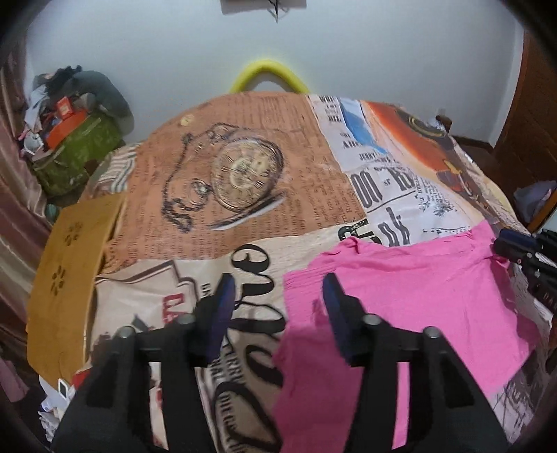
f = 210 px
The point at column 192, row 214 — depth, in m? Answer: 0.32 m
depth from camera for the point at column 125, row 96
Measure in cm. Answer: 88 cm
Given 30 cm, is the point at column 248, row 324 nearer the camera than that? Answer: yes
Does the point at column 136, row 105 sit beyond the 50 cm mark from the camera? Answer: yes
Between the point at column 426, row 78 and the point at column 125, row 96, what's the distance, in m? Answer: 1.91 m
